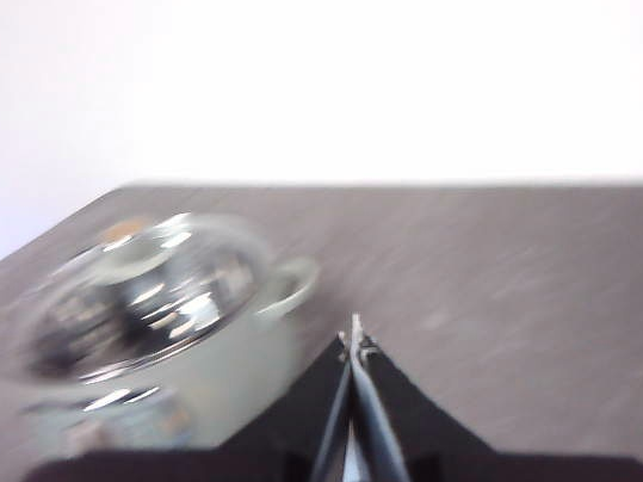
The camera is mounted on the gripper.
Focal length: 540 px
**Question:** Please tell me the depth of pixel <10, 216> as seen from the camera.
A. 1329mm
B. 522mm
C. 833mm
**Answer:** A

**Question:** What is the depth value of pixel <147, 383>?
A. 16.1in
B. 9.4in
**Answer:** A

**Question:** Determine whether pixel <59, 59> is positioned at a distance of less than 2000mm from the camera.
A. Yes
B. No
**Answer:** A

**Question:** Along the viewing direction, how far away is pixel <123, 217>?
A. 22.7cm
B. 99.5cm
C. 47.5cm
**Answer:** B

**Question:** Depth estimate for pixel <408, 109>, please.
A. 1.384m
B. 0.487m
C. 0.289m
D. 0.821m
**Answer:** D

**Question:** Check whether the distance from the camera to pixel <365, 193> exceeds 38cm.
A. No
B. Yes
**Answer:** B

